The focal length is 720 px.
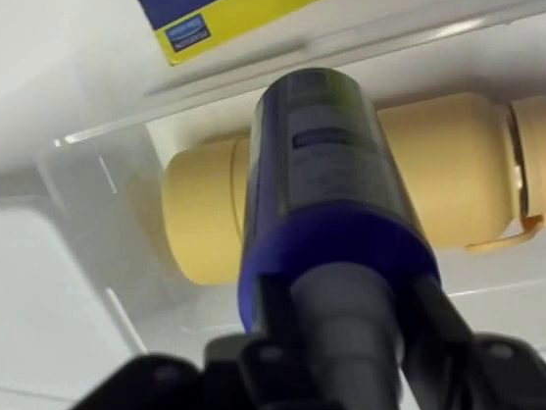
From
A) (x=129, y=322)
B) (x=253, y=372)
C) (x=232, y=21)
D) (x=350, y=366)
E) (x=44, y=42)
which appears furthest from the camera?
(x=44, y=42)

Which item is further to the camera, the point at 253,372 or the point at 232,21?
the point at 232,21

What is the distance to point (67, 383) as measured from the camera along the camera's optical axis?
0.542m

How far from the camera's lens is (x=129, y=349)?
0.463m

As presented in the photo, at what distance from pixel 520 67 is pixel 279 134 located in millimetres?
280

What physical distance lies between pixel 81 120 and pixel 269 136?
1.070 feet

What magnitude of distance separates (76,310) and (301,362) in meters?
0.366

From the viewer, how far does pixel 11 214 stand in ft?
1.416

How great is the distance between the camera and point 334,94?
245 mm

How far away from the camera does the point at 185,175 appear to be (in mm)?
457

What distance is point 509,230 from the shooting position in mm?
466

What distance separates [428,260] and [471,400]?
0.175 ft

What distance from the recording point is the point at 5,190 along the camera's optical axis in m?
0.562

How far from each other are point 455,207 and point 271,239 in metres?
0.255

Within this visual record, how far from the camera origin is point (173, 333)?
0.515m

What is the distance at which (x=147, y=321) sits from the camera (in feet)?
1.585

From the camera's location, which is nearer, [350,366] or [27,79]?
[350,366]

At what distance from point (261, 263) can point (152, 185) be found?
0.351 m

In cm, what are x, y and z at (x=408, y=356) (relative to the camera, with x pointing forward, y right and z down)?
(16.1, 3.0, 3.4)

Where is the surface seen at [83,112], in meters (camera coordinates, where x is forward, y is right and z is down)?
(0.519, -0.138, -0.068)

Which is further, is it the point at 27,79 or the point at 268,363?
the point at 27,79

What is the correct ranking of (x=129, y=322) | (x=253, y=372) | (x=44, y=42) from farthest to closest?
(x=44, y=42) → (x=129, y=322) → (x=253, y=372)

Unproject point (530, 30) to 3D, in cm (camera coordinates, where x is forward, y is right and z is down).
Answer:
(44.4, 15.0, -10.2)
